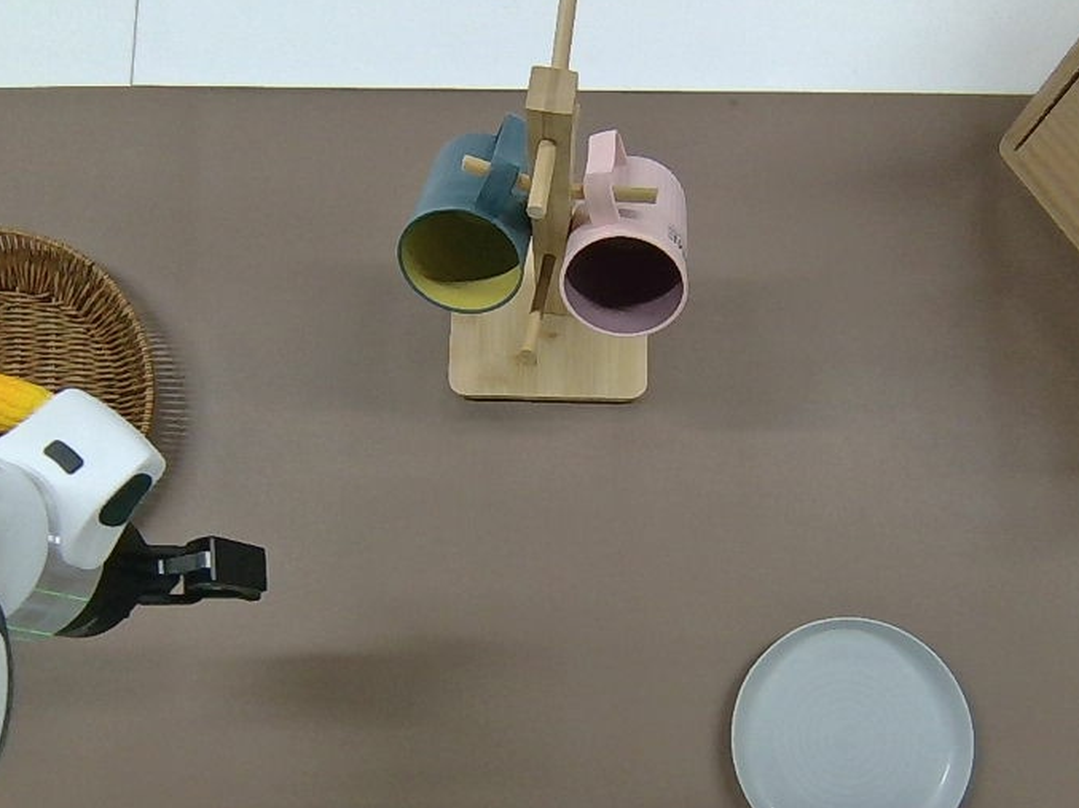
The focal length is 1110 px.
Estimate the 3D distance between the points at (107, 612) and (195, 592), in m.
0.073
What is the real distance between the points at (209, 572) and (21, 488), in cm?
13.1
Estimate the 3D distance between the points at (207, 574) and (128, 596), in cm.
4.4
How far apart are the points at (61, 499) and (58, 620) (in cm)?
6.3
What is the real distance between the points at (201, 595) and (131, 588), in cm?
6.6
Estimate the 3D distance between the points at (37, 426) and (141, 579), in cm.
10.2
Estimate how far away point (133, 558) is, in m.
0.596
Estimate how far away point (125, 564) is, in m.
0.590
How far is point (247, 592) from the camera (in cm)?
70.4
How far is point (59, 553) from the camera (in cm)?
52.2
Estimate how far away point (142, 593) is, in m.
0.609
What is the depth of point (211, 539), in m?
0.630
